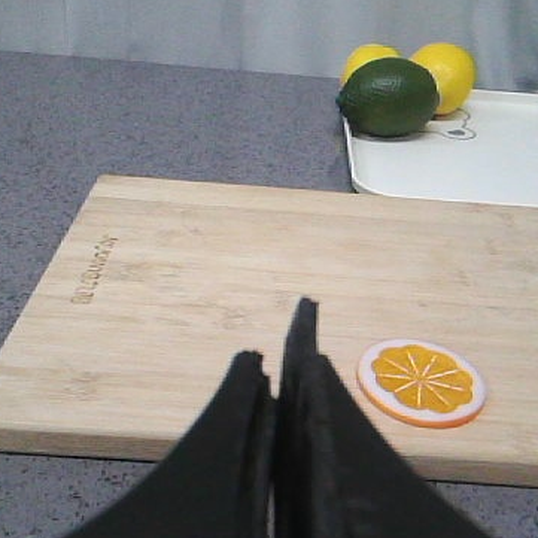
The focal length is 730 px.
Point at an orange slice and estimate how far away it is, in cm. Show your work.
Pixel: (422, 383)
Opposite edges: (359, 363), (484, 404)
Apparent size = sqrt((484 - 359)^2 + (404 - 363)^2) = 132 px
Actual size ≈ 5.8 cm
Depth = focal length * actual size / apparent size = 730 * 5.8 / 132 = 32.1 cm
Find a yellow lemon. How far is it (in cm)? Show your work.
Pixel: (452, 64)
Opposite edges: (435, 44), (462, 103)
Apparent size = sqrt((462 - 435)^2 + (103 - 44)^2) = 65 px
Actual size ≈ 6.1 cm
Depth = focal length * actual size / apparent size = 730 * 6.1 / 65 = 68.5 cm
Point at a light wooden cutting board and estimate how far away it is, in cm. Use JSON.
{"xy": [173, 276], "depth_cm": 39.9}
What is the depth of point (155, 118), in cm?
64.9
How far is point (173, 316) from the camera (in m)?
0.367
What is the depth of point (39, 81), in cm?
71.2
